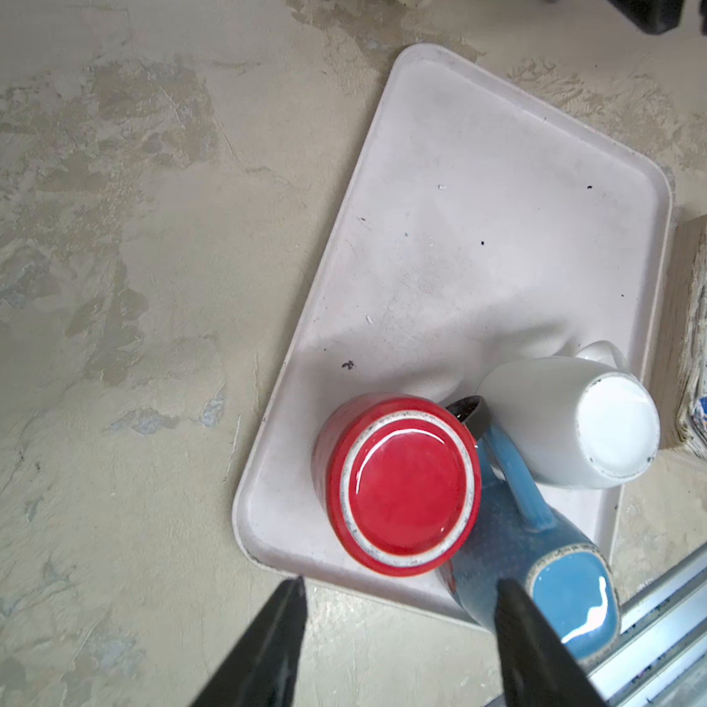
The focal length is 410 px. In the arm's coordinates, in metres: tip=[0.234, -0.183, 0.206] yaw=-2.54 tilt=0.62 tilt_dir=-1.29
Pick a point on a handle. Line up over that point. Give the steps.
Handle: at (528, 499)
Going straight down, the gripper lands at: (348, 467)
Offset right in the image ≈ 0.097 m
Offset up in the image ≈ -0.022 m
Image right, in the arm's axes = (cos(yaw), sin(yaw)) = (cos(-2.54), sin(-2.54)) = (-0.824, -0.566)
Image up, in the arm's axes = (-sin(yaw), cos(yaw)) = (0.566, -0.824)
Move = offset right × image right + offset up × image up = 0.097 × (-0.824, -0.566) + (-0.022) × (0.566, -0.824) = (-0.092, -0.037) m
Target = tip + move = (0.234, -0.183) + (-0.092, -0.037) = (0.142, -0.220) m
Distance to move = √((-0.092)² + (-0.037)²) = 0.099 m
Lined up before moving (within 0.02 m)? 0.099 ≥ 0.02, so no
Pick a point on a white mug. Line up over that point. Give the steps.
White mug: at (573, 410)
Going straight down, the gripper lands at: (348, 467)
Offset right in the image ≈ 0.117 m
Offset up in the image ≈ 0.023 m
Image right, in the arm's axes = (cos(yaw), sin(yaw)) = (cos(-2.54), sin(-2.54)) = (-0.824, -0.566)
Image up, in the arm's axes = (-sin(yaw), cos(yaw)) = (0.566, -0.824)
Move = offset right × image right + offset up × image up = 0.117 × (-0.824, -0.566) + 0.023 × (0.566, -0.824) = (-0.083, -0.085) m
Target = tip + move = (0.234, -0.183) + (-0.083, -0.085) = (0.151, -0.268) m
Distance to move = √((-0.083)² + (-0.085)²) = 0.119 m
Lined up before moving (within 0.02 m)? 0.119 ≥ 0.02, so no
